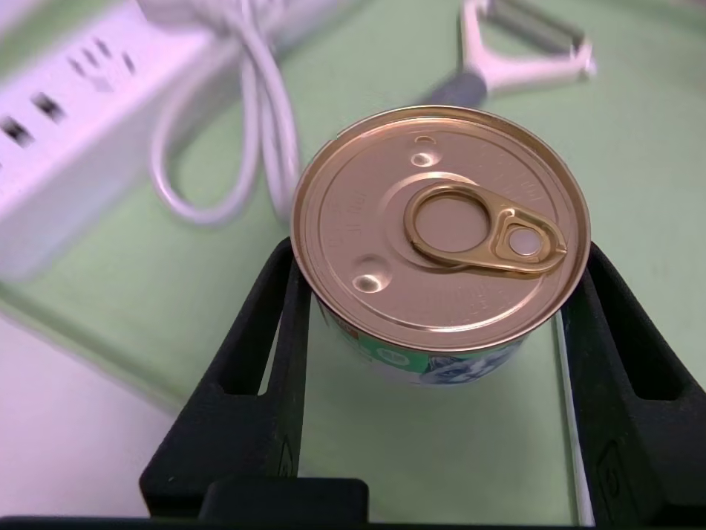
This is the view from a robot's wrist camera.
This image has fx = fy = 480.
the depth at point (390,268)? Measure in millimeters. 101 mm.
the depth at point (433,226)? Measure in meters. 0.105 m or so.
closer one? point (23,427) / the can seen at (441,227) The nearer one is the can seen at (441,227).
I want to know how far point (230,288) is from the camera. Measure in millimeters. Somewhere near 188 mm.
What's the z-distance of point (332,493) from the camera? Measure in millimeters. Roughly 62 mm.
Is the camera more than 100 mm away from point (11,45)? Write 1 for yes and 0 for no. 1
